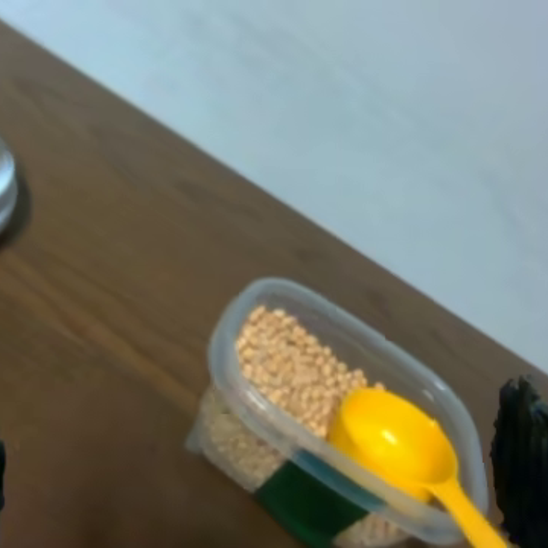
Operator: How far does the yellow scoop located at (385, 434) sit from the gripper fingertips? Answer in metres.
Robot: 0.216 m
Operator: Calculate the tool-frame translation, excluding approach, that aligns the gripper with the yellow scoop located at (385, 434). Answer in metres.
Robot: 0.086 m right and 0.132 m down
